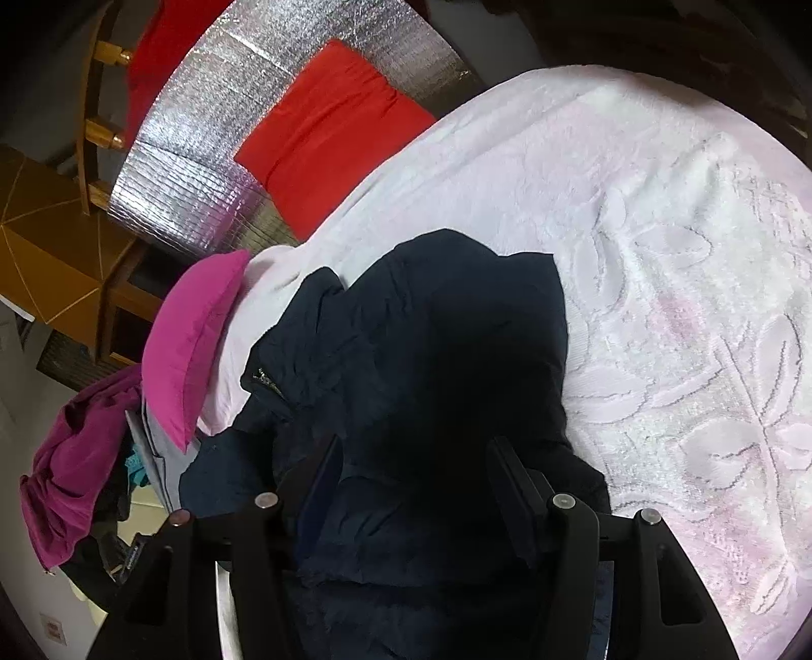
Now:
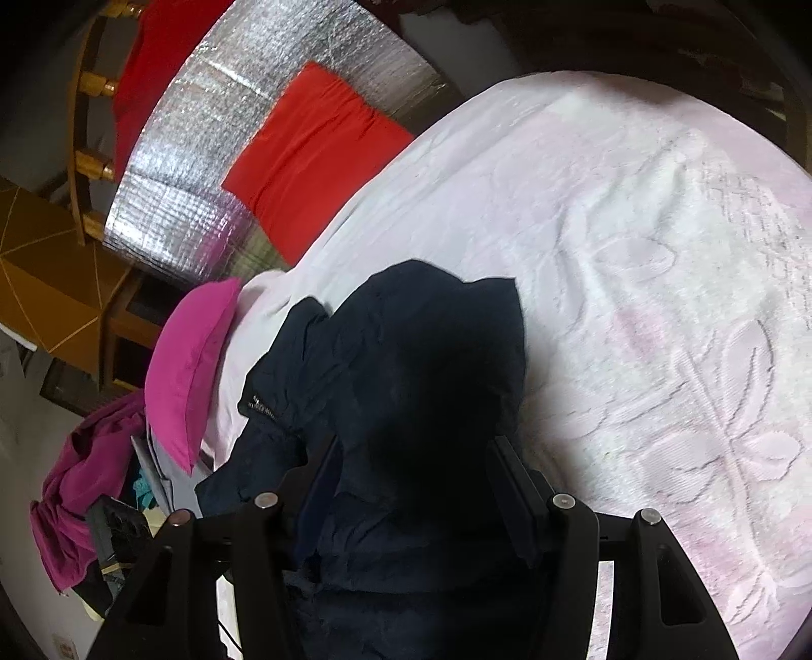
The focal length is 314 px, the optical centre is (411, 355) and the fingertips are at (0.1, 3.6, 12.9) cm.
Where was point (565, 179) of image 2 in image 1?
[600, 166]
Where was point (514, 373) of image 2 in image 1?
[558, 349]
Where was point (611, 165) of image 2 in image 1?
[646, 156]
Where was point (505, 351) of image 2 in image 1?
[548, 326]
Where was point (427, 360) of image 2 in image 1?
[463, 331]
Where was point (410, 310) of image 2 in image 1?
[443, 280]
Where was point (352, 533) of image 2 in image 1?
[369, 520]
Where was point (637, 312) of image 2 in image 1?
[677, 297]
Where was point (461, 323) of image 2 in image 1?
[503, 293]
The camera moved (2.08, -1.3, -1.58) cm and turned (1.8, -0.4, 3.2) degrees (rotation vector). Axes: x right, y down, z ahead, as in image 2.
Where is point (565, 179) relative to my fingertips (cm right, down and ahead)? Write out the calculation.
In image 1: (600, 166)
Lens distortion: too large to triangulate
Estimated depth: about 20.8 cm
Right of the camera: about 12.9 cm
Down from the camera: about -14.7 cm
Offset = (right, down, depth) - fingertips = (12.9, -14.7, 20.8) - (0.1, 3.6, 12.9) = (12.8, -18.3, 7.9) cm
Between the fingers? no
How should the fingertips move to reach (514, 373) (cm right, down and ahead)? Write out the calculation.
In image 1: (558, 349)
Lens distortion: too large to triangulate
Estimated depth: about 15.1 cm
Right of the camera: about 5.2 cm
Down from the camera: about 0.9 cm
Offset = (right, down, depth) - fingertips = (5.2, 0.9, 15.1) - (0.1, 3.6, 12.9) = (5.1, -2.7, 2.2) cm
Between the fingers? no
